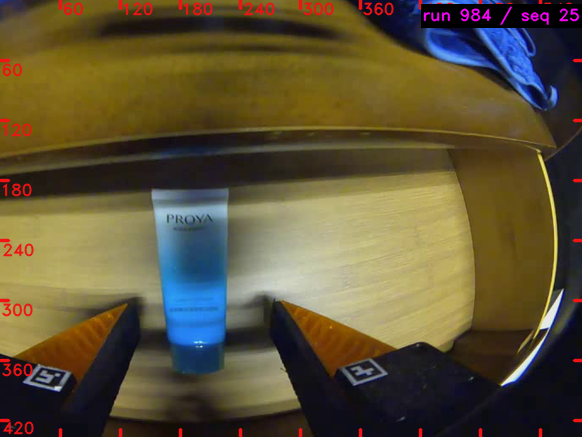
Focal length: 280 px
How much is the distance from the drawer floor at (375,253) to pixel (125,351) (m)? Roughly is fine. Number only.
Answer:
0.17
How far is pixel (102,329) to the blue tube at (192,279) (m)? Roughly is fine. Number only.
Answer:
0.05
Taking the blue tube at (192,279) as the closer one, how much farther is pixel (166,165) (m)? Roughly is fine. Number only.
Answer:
0.04
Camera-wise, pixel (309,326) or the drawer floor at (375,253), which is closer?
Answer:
pixel (309,326)
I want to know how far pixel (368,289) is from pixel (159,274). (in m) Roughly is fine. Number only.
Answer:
0.14
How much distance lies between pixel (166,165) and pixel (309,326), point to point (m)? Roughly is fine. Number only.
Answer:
0.14
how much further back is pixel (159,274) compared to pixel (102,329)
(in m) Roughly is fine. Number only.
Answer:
0.06
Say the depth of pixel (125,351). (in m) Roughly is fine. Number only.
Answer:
0.11
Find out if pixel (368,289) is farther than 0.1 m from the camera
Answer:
Yes.
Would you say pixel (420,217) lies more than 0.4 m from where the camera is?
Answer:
No.
